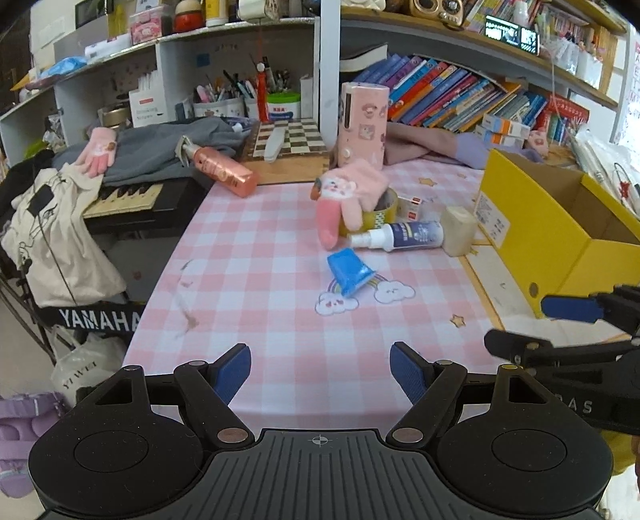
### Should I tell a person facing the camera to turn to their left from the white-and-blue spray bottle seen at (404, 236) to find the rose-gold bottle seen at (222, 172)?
no

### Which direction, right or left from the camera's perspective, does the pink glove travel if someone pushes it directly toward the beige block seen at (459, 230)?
right

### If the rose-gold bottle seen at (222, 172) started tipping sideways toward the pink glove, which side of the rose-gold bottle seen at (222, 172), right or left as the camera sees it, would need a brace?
right

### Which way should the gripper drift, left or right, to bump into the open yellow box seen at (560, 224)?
right

